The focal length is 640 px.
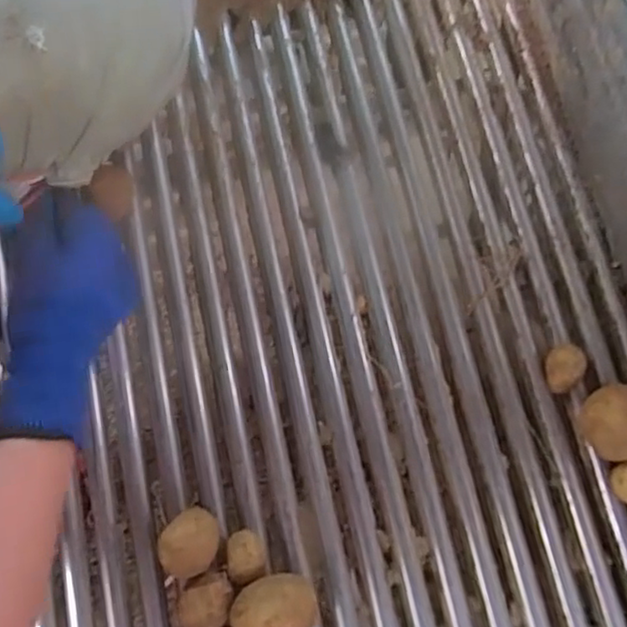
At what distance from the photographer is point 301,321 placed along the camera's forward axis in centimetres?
50.8

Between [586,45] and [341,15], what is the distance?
0.667 feet

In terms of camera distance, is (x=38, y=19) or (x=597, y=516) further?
(x=597, y=516)

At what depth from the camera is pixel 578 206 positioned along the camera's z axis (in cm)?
53.6

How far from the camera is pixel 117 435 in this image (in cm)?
49.5

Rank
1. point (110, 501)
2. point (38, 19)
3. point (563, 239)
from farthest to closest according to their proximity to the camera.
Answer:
1. point (563, 239)
2. point (110, 501)
3. point (38, 19)

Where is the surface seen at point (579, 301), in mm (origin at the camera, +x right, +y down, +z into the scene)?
(208, -10, 520)

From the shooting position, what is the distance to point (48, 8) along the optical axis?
1.087 feet

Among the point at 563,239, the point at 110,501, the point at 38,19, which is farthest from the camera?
the point at 563,239

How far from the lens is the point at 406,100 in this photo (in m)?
0.55

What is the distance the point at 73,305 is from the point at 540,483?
0.36 meters

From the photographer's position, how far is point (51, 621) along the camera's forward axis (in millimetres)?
482

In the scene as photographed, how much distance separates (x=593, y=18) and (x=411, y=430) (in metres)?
0.33

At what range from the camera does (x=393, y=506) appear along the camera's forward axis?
486mm

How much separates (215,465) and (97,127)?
0.850 feet

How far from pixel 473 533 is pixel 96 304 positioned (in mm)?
314

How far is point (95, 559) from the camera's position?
468 mm

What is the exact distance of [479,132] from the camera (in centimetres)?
54.3

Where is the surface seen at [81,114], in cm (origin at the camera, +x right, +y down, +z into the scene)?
(-14.1, -12.1, 37.6)

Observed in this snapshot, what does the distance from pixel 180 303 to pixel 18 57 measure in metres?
0.22

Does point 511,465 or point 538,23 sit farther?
point 538,23

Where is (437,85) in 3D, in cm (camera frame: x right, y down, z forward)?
(10.6, -19.7, 55.2)
